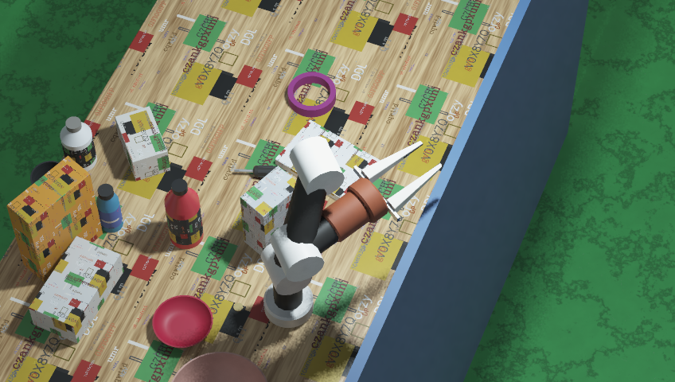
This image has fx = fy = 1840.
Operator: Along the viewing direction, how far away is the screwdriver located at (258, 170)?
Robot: ~363cm
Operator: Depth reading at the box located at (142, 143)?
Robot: ~361cm
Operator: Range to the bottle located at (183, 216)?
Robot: ~346cm
